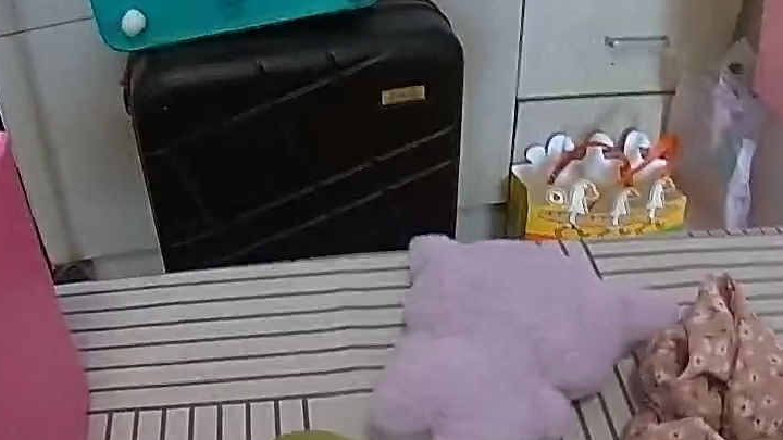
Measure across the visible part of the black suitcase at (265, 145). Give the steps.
Actual span ≈ 35.0 cm
Endpoints: (145, 175), (461, 97)
Span in pixels = √((461 − 145)² + (175 − 97)²) = 325 px
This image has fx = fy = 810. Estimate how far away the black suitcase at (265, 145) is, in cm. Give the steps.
Distance from the camera = focal length × actual span / span in pixels = 810 × 35.0 / 325 = 87.2 cm
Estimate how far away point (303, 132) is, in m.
0.830
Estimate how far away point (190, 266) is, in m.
0.912
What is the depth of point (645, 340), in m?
0.289
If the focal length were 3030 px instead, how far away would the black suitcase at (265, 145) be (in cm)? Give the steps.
Distance from the camera = focal length × actual span / span in pixels = 3030 × 35.0 / 325 = 326.3 cm
